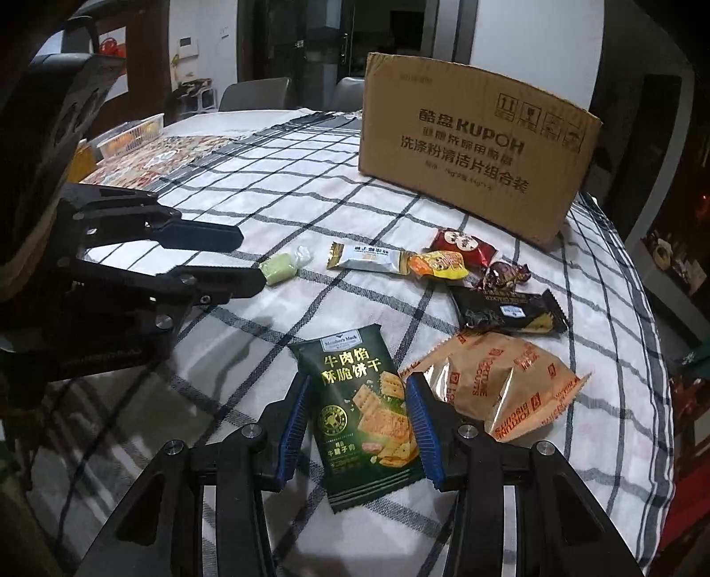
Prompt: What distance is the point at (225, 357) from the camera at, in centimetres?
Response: That's 14 centimetres.

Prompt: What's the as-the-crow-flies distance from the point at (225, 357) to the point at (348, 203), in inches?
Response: Around 7 inches.

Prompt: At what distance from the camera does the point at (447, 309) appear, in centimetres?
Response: Close to 17 centimetres.

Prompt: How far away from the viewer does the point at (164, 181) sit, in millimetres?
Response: The point at (164, 181) sits about 307 millimetres away.

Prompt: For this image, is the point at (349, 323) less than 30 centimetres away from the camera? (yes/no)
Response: yes

